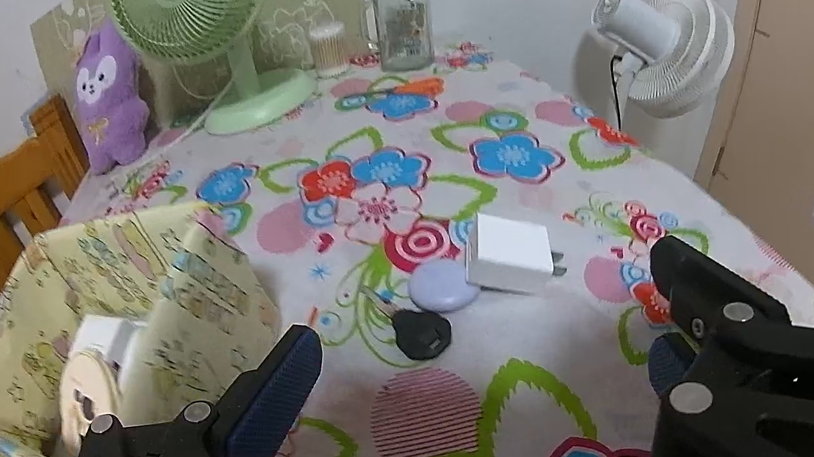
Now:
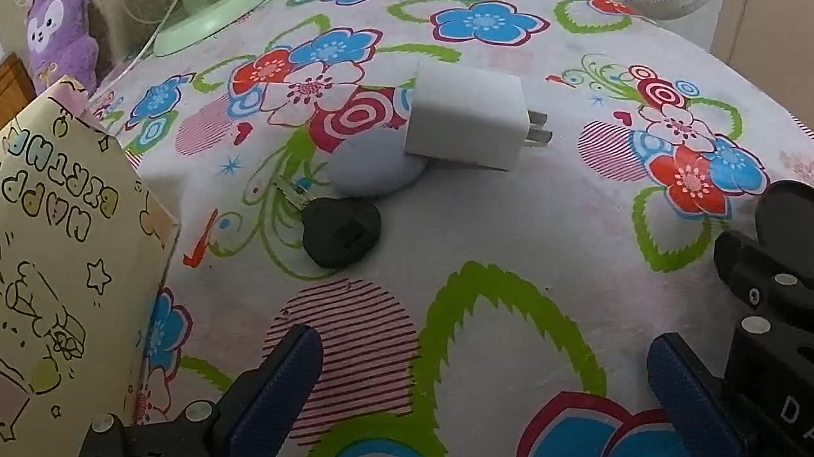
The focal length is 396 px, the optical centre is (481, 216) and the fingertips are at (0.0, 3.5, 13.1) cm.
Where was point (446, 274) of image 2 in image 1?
[497, 366]
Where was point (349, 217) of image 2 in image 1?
[428, 326]
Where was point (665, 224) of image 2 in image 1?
[639, 333]
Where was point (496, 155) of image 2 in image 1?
[528, 285]
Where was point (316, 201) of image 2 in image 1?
[401, 311]
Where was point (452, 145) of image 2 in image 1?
[499, 278]
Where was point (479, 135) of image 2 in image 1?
[518, 272]
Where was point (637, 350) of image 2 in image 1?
[616, 413]
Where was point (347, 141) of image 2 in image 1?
[421, 267]
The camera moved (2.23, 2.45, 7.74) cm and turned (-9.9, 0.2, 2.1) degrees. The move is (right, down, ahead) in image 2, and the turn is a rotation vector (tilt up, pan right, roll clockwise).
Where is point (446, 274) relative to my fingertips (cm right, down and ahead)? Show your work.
In image 1: (497, 366)
Lens distortion: small
With the camera's turn undone = (497, 366) rotated by (9.9, -0.2, -2.1) degrees = (499, 291)
Parallax in x = 499 - 446 = 53 px
Pixels from centre = 499 - 481 = 18 px
Depth = (focal length * move right - pixels from centre * move ahead) / parallax = (396 * 2.23 - 18 * 7.74) / 53 = (883.08 - 139.32) / 53 = 743.76 / 53 = 14.0 cm
Right of the camera = (x - centre x) * depth / focal length = (446 - 481) * 14.0 / 396 = -1.2 cm
Down from the camera = (y - centre y) * depth / focal length = (274 - 216) * 14.0 / 396 = 2.1 cm
Offset = (right, down, depth) - fingertips = (-1.2, 2.1, 14.0) - (0.0, 3.5, 13.1) = (-1.2, -1.4, 0.9) cm
If I closed now, would that point be between the fingertips? maybe
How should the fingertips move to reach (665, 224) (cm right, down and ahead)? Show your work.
In image 1: (639, 333)
Lens distortion: too large to triangulate
Depth ~ 14.2 cm
Right of the camera ~ 7.1 cm
Down from the camera ~ 0.3 cm
Offset = (right, down, depth) - fingertips = (7.1, 0.3, 14.2) - (0.0, 3.5, 13.1) = (7.1, -3.2, 1.1) cm
If I closed now, would that point be between the fingertips? no
